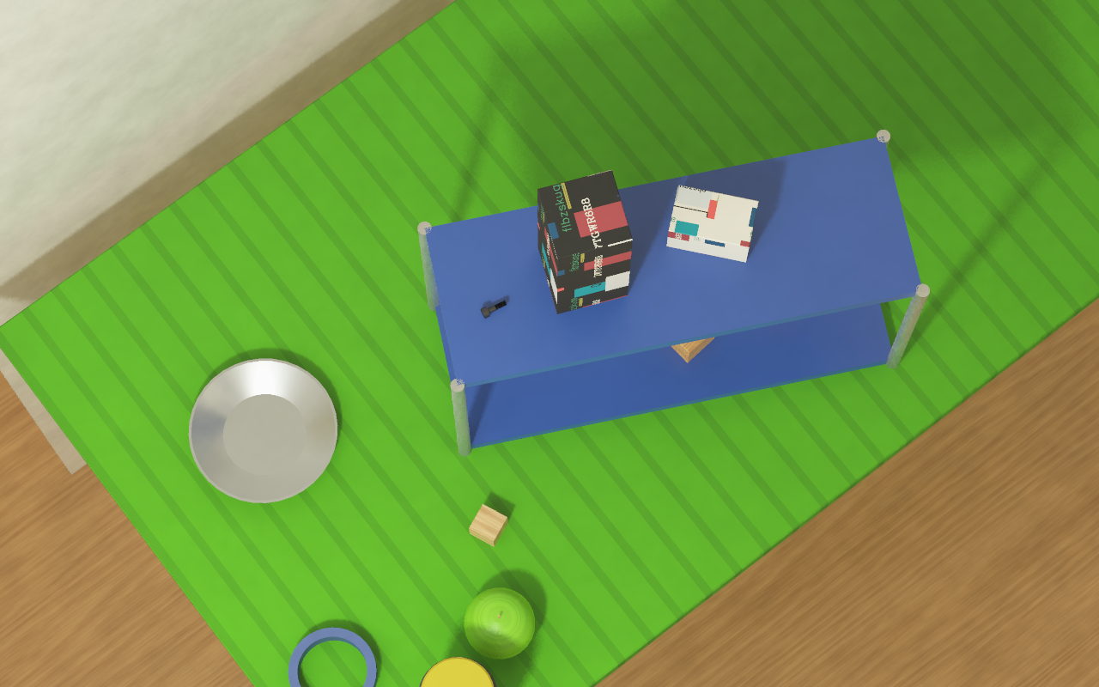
What depth would a depth sensor at the camera report for the plate at pixel (263, 430) in cm?
=> 335 centimetres
pixel (977, 677) or the bolt at pixel (492, 309) nearer to camera
=> the bolt at pixel (492, 309)
Could you tell me how far apart the plate at pixel (263, 430) and the block at pixel (488, 525) really are in cm?
=> 28 centimetres
Which one is farther, camera-wise: the box at pixel (584, 241) or pixel (163, 238)?
=> pixel (163, 238)
